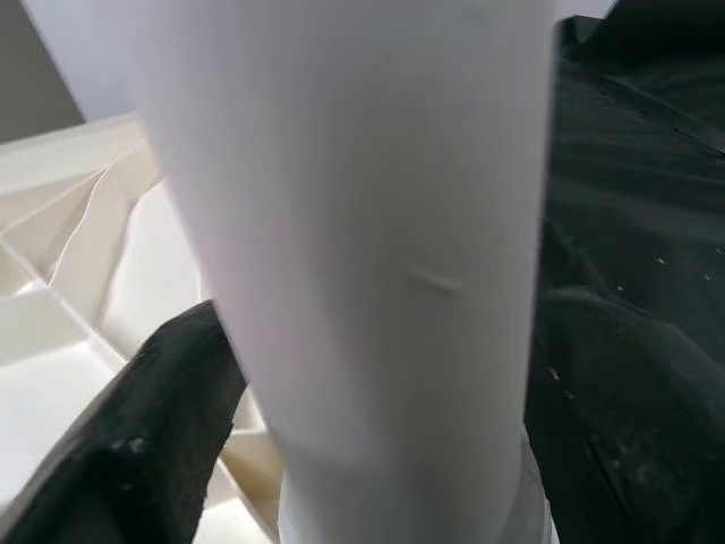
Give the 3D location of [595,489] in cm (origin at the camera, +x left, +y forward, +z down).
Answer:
(-3.3, 6.4, 3.1)

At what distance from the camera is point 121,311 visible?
24.0 centimetres

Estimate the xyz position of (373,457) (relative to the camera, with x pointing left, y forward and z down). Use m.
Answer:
(-0.001, 0.059, 0.025)

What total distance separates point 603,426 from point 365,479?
0.112 feet

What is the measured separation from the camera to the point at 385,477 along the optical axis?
0.199ft

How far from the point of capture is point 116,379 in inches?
2.53

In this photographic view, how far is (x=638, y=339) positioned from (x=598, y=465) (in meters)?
0.02

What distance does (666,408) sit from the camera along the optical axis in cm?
5.8

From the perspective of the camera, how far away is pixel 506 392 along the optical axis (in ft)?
0.23

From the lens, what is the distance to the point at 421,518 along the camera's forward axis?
6.5 centimetres

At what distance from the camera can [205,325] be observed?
2.86 inches

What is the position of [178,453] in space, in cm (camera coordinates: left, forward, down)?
(2.5, 6.1, 2.5)

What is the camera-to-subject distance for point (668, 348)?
63 millimetres

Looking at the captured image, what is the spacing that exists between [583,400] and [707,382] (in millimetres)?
15

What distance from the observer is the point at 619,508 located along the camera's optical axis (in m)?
0.06

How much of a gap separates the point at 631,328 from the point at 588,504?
0.03 meters
